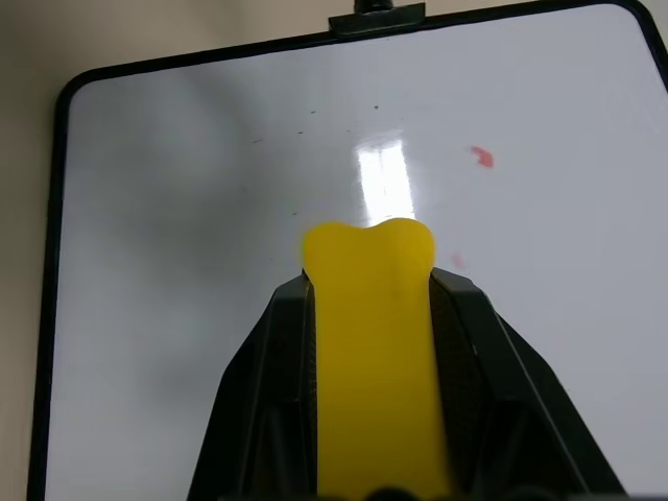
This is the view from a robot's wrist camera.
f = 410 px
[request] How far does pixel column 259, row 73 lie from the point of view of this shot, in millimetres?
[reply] About 134 mm.
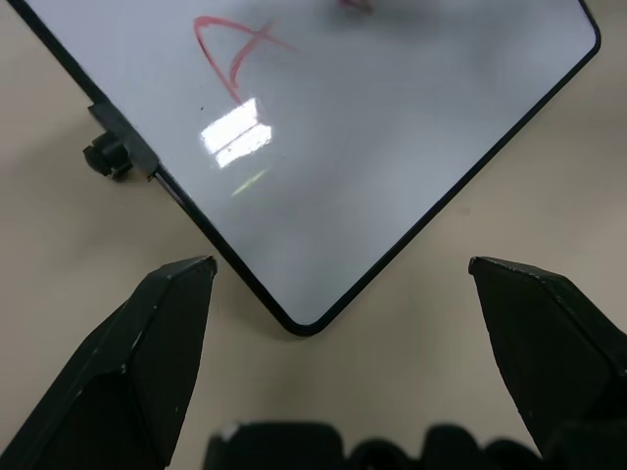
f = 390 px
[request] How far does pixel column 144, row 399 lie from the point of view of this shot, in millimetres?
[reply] About 62 mm.
